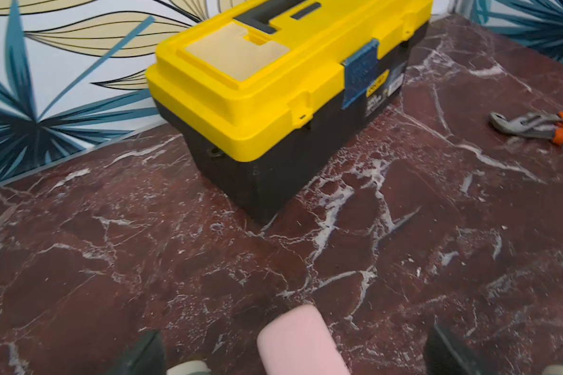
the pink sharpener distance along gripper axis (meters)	0.077
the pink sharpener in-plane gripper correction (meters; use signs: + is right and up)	+0.006, -0.144
